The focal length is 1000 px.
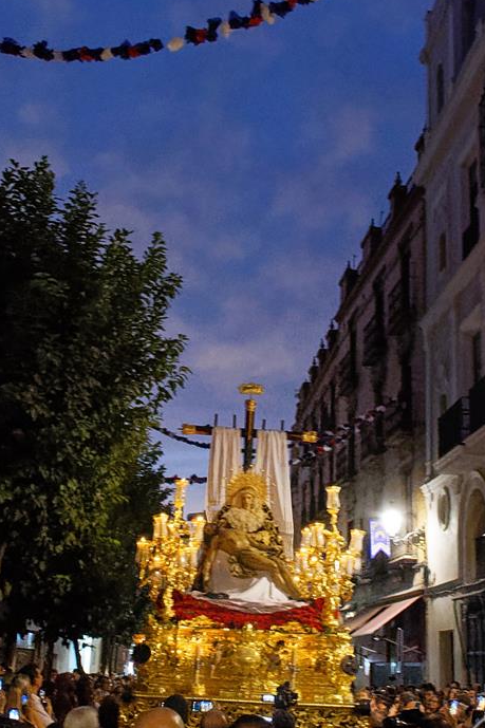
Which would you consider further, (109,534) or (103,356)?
(109,534)

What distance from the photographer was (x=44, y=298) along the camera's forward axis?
1230cm

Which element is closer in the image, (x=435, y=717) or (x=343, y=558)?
(x=435, y=717)

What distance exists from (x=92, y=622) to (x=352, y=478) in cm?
1456

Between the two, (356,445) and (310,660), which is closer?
(310,660)

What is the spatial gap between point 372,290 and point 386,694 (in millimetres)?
19606

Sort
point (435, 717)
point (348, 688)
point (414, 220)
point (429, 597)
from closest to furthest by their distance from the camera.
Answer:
point (435, 717), point (348, 688), point (429, 597), point (414, 220)

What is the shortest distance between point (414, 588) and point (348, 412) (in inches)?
572

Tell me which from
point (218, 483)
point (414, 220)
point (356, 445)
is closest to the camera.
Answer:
point (218, 483)

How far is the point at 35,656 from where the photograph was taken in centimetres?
3105

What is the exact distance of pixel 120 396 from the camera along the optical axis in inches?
535

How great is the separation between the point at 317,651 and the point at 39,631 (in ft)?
55.1

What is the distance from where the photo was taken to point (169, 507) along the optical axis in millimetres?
30755

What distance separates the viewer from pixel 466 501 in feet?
69.3

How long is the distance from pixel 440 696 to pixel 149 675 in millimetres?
4459

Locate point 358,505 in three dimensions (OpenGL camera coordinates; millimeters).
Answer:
(4127, -5027, -35403)

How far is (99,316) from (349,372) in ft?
86.8

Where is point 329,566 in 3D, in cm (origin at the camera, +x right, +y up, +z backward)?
(118, -276, -1357)

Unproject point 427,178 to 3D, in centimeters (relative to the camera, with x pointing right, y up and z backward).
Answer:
(490, 492, -2628)

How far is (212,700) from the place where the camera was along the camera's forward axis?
40.2ft

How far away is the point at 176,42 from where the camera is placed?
31.5 feet

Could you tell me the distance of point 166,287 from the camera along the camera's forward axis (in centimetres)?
1463

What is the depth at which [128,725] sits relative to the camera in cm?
1206
